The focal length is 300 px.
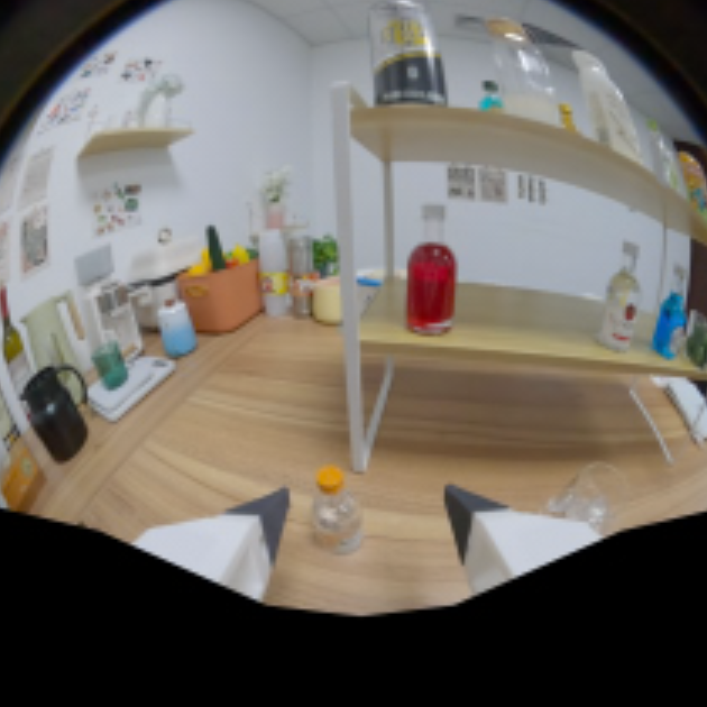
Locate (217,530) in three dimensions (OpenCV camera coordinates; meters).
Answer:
(-0.046, 0.059, 0.077)

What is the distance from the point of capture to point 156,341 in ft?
2.128

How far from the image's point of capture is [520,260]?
1729 mm

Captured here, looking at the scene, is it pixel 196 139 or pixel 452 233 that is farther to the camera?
pixel 452 233

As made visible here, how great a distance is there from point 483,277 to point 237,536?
2.103 metres

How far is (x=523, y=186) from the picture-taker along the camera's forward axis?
1.480m

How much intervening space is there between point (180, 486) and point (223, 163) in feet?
4.051

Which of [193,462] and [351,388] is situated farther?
[193,462]

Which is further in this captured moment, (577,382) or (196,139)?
(196,139)

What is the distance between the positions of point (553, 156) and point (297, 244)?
1.841 feet

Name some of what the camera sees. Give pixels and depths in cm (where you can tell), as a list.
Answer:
- orange basket (220, 297): 60.6 cm
- black kettle (55, 412)
- orange cap (328, 479): 18.1 cm
- pale bottle (621, 301)
- empty clear glass (580, 499)
- wooden counter (237, 429): 36.7 cm

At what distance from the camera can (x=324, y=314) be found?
0.661 meters

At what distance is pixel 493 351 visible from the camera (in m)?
0.199

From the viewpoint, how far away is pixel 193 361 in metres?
0.544

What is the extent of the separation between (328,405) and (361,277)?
309mm

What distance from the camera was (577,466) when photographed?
0.844ft

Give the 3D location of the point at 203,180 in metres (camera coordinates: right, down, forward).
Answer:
(-0.587, -0.672, 0.884)

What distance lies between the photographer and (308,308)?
2.314 feet
